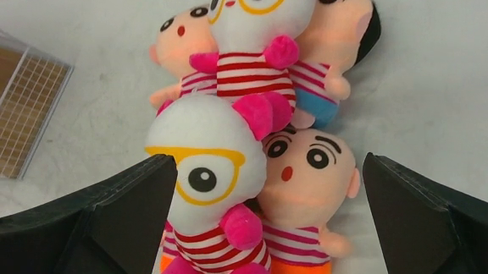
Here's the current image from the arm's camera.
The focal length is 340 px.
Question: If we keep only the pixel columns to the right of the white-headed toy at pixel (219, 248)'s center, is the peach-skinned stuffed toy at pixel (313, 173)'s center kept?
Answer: Yes

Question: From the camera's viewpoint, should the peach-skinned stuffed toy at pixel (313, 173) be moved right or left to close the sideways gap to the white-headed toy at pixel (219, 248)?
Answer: Left

